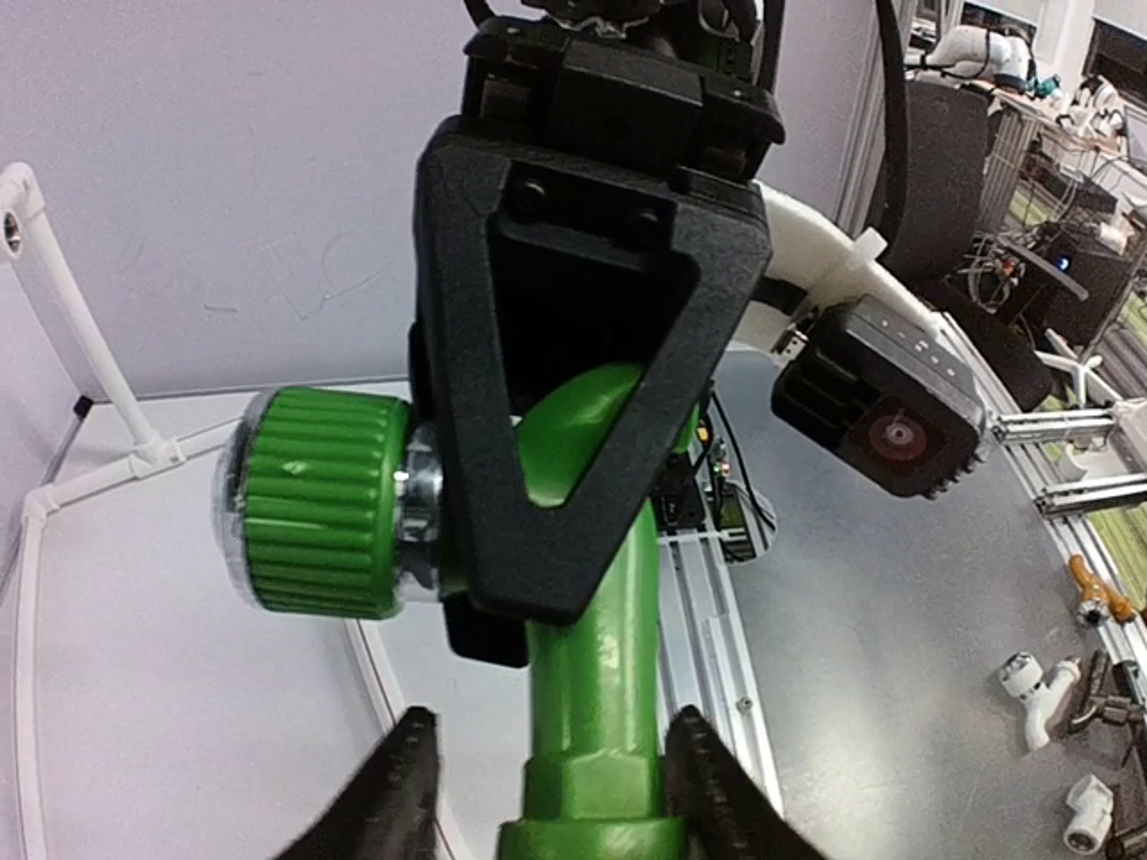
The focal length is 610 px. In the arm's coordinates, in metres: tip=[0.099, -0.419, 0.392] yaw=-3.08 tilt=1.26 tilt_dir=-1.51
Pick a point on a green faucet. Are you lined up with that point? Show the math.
Green faucet: at (610, 717)
Spot straight below the gripper: (560, 727)
Error right in the picture ≈ 0.007 m
Error up in the picture ≈ -0.005 m
Picture right, in the arm's axes = (cos(yaw), sin(yaw)) = (cos(-3.08), sin(-3.08)) = (-0.998, -0.062)
Picture up, in the arm's axes = (-sin(yaw), cos(yaw)) = (0.062, -0.998)
Move = error right * picture right + error up * picture up = 0.007 * (-0.998, -0.062) + (-0.005) * (0.062, -0.998) = (-0.007, 0.005) m
Target = tip + move = (0.099, -0.419) + (-0.007, 0.005) = (0.092, -0.414) m
Length of the move = sqrt((-0.007)^2 + 0.005^2) = 0.009 m
Lined up (within 0.02 m)? 0.009 < 0.02, so yes
